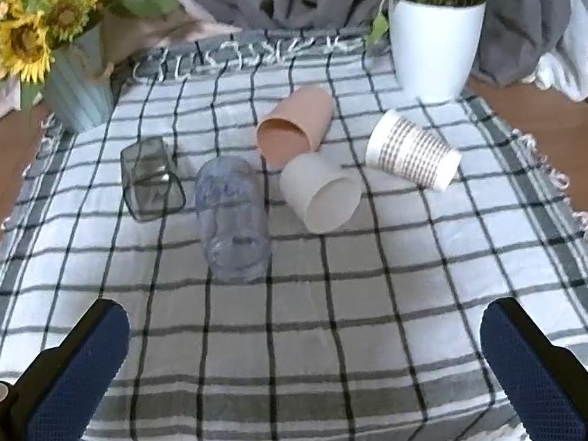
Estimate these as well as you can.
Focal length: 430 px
<question>To push the white plant pot at x=434, y=41 aside, should the gripper travel along the left or right part of the frame?
1. right
2. left</question>
<answer>1.</answer>
<question>Turn this picture through a half turn: is the white plant pot at x=434, y=41 then on the left or right of it?
1. left
2. right</question>
<answer>1.</answer>
